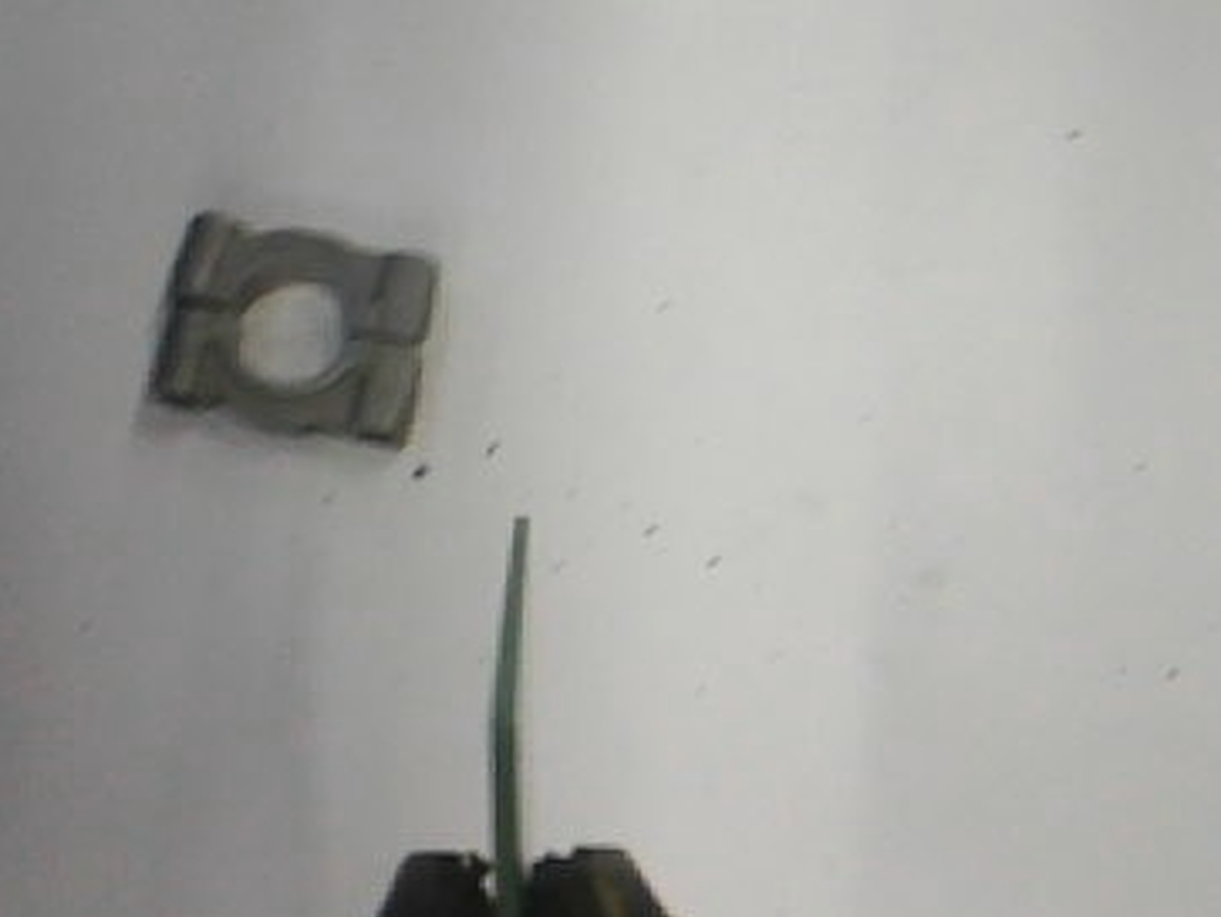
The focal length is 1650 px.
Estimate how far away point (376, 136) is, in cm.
35.2
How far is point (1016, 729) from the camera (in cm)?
31.8
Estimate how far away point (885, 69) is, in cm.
35.3
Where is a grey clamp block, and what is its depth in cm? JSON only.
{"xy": [231, 261], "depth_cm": 33.4}
